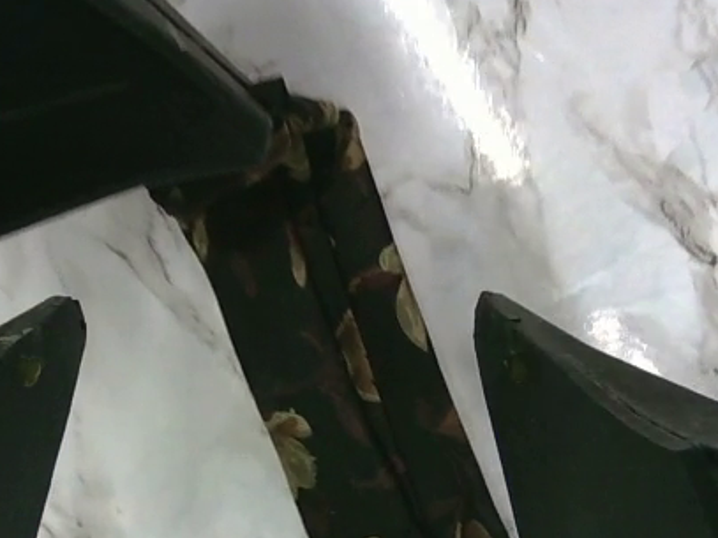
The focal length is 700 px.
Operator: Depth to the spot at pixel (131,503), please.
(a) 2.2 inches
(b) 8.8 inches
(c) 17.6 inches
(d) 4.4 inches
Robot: b
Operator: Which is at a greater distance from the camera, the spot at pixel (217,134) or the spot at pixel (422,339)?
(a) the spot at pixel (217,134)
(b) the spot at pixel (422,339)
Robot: b
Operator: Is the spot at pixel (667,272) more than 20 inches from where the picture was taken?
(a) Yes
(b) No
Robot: b
